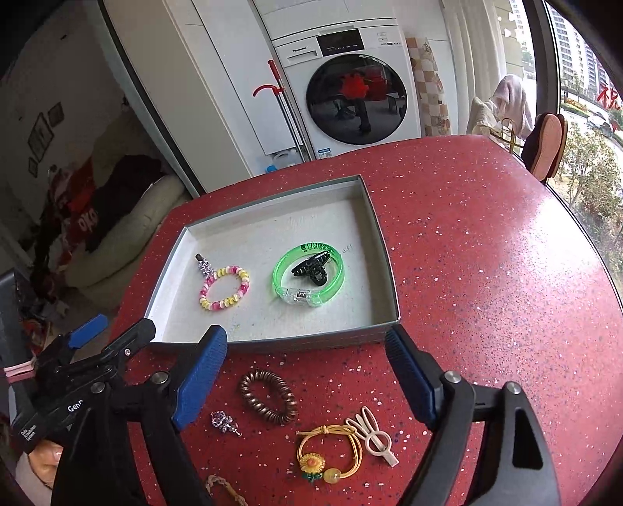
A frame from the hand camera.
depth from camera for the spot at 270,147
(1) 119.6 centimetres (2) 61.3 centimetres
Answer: (1)
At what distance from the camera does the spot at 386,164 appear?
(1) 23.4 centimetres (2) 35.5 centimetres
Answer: (2)
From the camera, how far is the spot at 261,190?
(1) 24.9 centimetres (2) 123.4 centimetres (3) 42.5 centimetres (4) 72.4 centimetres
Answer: (3)
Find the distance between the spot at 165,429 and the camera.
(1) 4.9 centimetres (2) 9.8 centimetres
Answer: (1)
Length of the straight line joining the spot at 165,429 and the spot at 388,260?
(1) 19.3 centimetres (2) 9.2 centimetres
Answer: (1)
